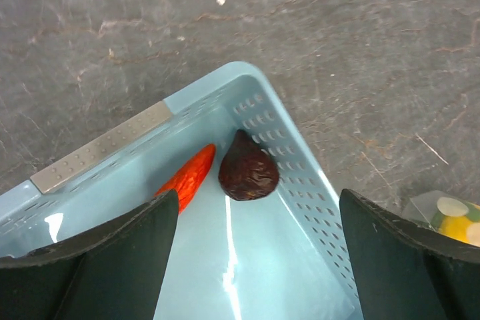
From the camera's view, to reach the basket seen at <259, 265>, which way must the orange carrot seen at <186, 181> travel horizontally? right
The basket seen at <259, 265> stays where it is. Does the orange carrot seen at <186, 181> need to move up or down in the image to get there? down
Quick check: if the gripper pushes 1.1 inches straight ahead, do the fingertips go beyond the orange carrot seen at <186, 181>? no
